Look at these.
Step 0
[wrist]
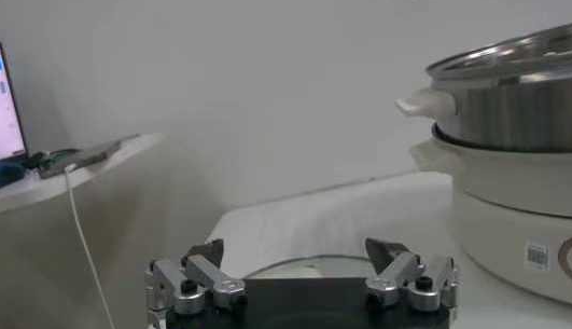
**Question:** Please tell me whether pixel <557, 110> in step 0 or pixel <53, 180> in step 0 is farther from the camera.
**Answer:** pixel <53, 180> in step 0

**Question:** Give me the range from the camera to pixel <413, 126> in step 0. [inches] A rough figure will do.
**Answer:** 28

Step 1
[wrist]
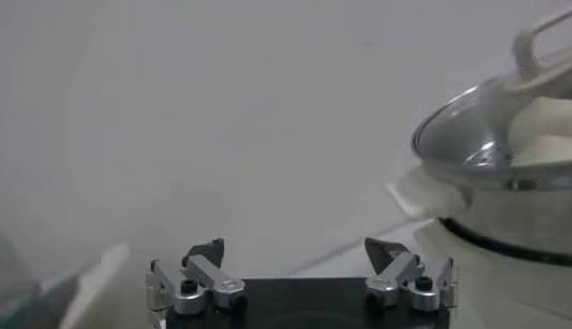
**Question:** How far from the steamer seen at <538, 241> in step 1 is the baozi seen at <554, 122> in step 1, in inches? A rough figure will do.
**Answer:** 6

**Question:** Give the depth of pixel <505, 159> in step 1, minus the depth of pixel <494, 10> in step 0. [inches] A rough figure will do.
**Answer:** -10

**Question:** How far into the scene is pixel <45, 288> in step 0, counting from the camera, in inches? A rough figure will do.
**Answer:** 36

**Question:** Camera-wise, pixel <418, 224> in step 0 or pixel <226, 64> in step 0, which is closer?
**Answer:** pixel <418, 224> in step 0

